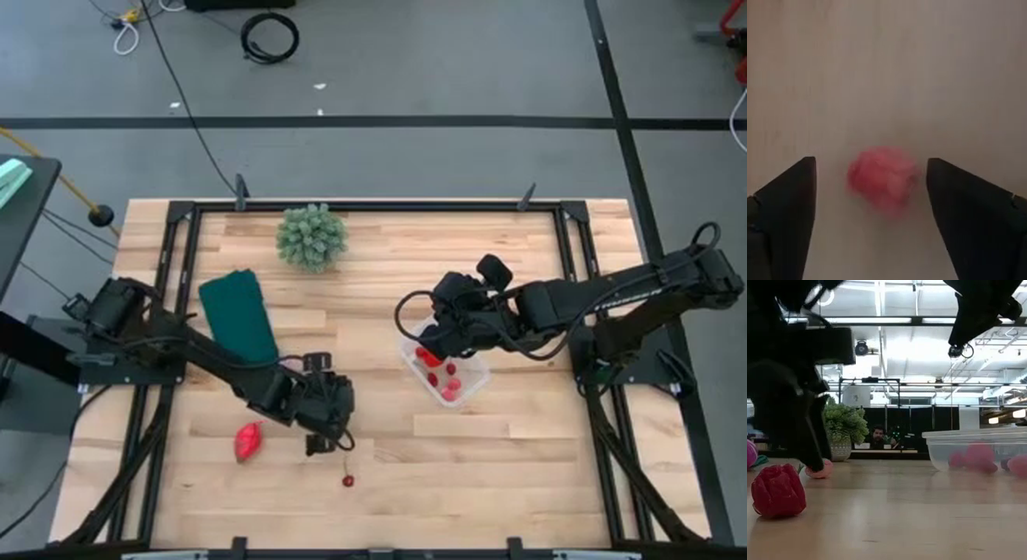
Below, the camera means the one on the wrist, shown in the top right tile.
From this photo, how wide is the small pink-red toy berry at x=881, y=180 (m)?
0.027 m
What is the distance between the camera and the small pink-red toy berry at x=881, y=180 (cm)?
12.2 cm
